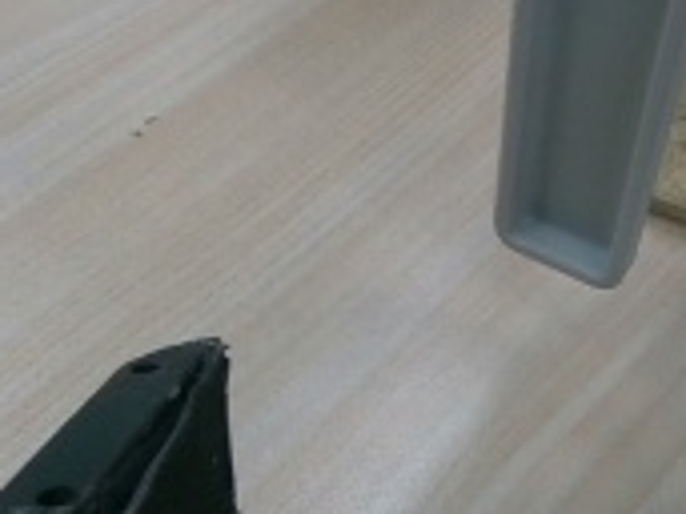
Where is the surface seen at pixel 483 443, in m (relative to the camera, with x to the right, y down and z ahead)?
(0.023, 0.031, 0.141)

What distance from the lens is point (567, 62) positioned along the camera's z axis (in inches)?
4.45

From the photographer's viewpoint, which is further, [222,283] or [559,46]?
[222,283]

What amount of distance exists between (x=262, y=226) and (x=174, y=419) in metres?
0.10

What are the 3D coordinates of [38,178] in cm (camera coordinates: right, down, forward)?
(-6.3, -1.6, 19.2)

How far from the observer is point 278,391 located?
152mm

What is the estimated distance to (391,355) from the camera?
6.08 inches

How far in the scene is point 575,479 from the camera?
5.32 inches

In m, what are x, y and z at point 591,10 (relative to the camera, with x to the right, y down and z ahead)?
(0.031, -0.030, 0.106)

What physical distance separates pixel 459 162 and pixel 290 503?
0.265 ft

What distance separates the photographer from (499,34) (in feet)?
0.69

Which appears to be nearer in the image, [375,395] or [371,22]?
[375,395]

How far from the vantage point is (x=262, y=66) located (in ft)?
0.69

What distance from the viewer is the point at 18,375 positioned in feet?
0.53

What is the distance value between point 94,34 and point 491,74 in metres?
0.10

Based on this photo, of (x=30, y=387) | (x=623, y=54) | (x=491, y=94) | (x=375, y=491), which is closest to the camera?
(x=623, y=54)

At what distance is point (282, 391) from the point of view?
0.499 ft

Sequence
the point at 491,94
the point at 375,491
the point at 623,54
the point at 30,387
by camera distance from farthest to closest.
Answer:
1. the point at 491,94
2. the point at 30,387
3. the point at 375,491
4. the point at 623,54

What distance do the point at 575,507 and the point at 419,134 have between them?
8.9 cm

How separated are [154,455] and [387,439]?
0.07 meters

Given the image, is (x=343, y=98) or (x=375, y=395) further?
(x=343, y=98)

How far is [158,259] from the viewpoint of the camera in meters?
0.17
